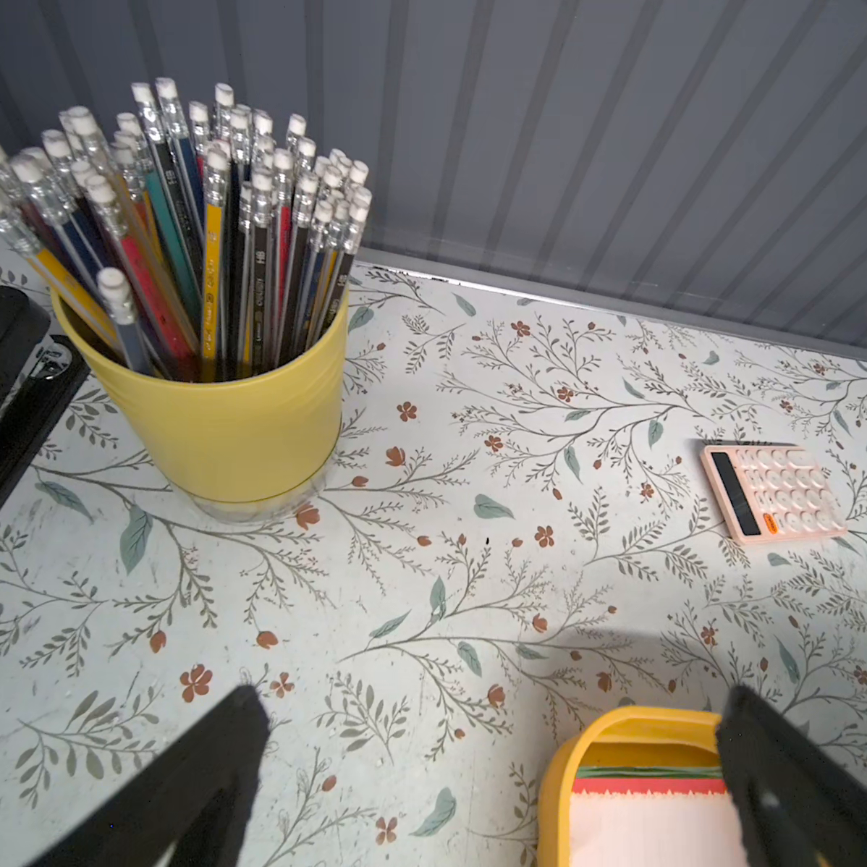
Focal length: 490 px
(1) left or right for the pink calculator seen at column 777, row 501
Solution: Right.
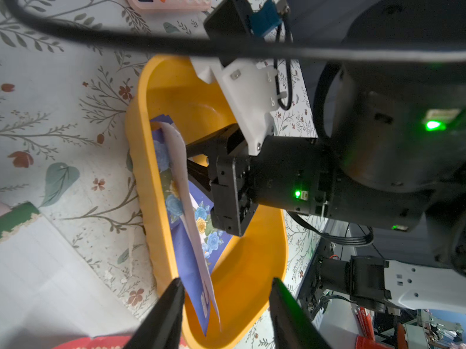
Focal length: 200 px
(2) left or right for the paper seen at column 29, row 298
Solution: Left.
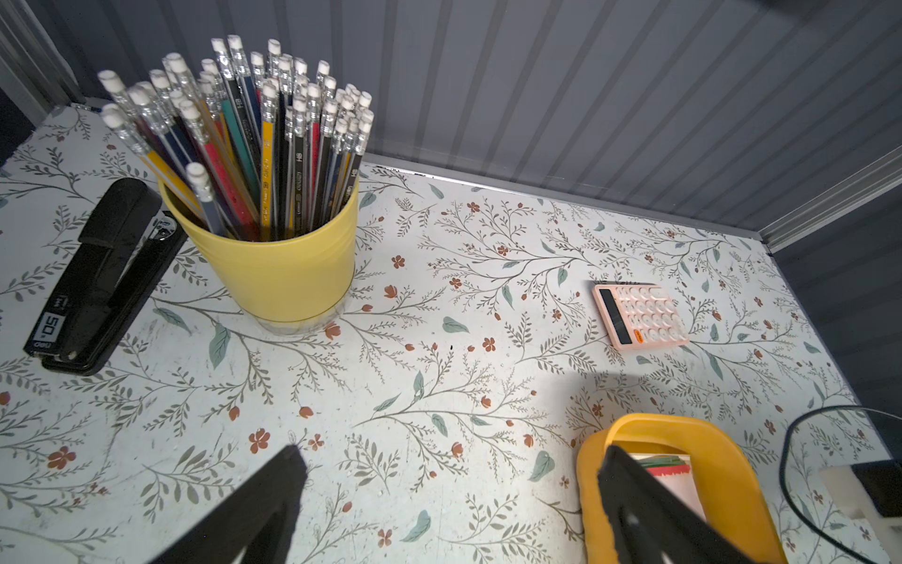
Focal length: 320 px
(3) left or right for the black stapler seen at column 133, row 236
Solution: Left.
